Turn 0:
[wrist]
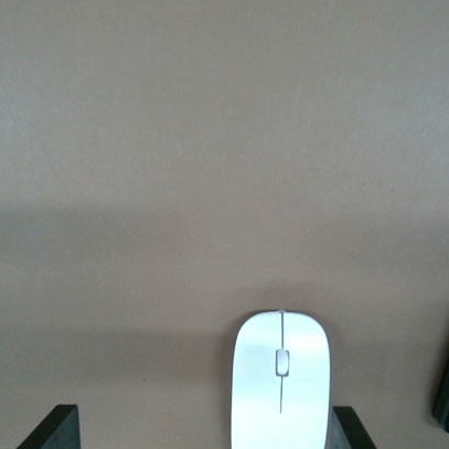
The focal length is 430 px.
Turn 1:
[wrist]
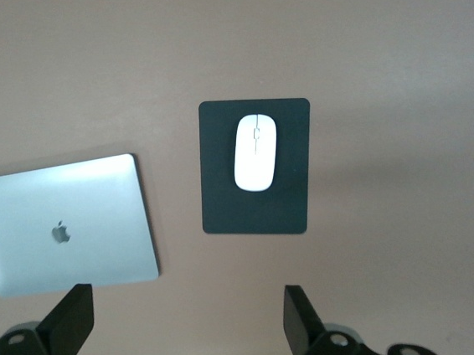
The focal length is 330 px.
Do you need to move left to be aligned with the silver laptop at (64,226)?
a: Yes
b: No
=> a: Yes
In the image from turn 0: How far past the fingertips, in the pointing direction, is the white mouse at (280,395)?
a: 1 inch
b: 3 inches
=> b: 3 inches
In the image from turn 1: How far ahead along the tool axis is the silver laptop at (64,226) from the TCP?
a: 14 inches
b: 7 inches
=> a: 14 inches
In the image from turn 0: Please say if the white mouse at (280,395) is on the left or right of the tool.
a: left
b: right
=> b: right
